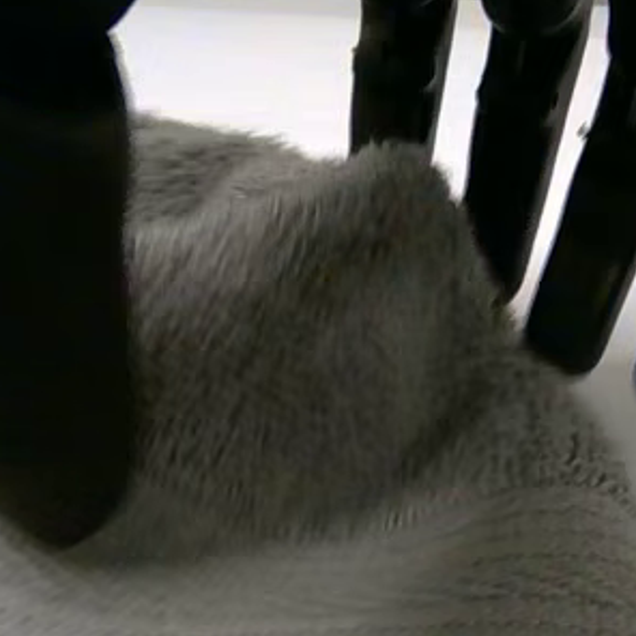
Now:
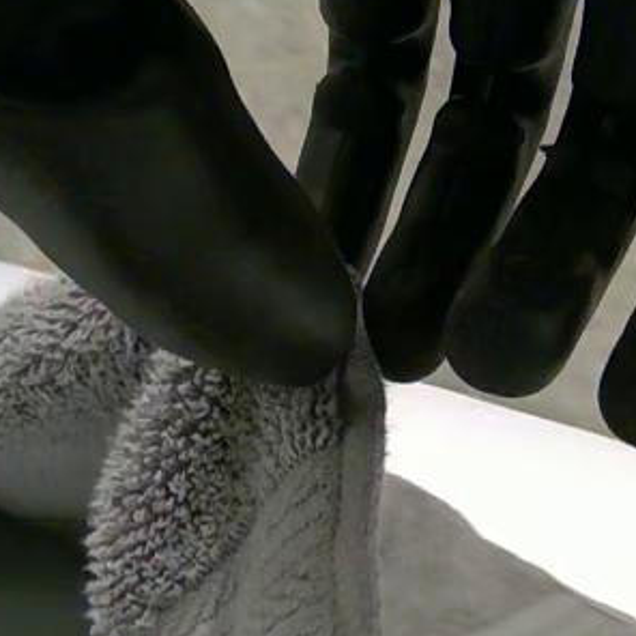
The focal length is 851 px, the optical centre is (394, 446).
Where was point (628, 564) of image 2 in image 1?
out of view
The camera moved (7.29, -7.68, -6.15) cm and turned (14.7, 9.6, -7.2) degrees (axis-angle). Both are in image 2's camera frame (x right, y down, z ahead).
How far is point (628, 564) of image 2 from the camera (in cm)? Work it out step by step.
Match in image 1: out of view, so can't triangulate
Estimated depth ≈ 48.3 cm
